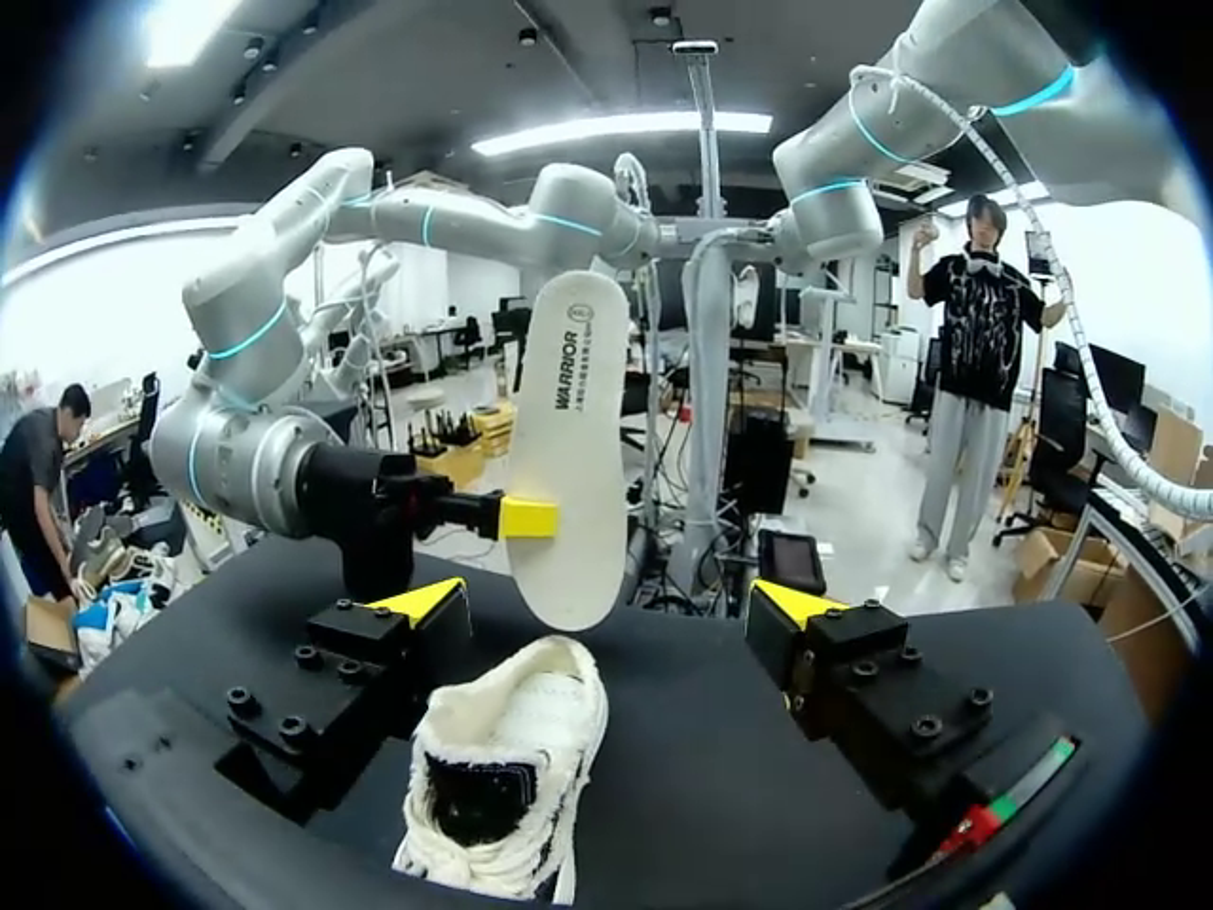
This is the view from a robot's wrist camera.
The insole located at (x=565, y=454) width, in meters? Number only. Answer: 0.072
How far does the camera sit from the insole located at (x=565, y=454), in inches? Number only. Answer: 10.2
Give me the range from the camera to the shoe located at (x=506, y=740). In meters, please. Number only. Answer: 0.212
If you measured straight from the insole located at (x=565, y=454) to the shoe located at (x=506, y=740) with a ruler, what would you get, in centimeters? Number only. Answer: 20.6
